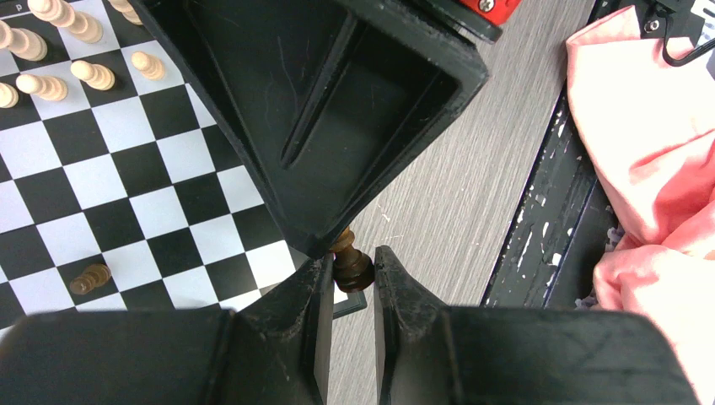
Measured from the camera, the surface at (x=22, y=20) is 228 mm away.
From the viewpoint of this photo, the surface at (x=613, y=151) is 321 mm away.
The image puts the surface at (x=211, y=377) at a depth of 30 mm.
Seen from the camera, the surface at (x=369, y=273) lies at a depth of 103 mm.
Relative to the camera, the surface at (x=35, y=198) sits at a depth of 246 mm.
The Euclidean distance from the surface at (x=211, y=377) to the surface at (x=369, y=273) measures 75 mm.
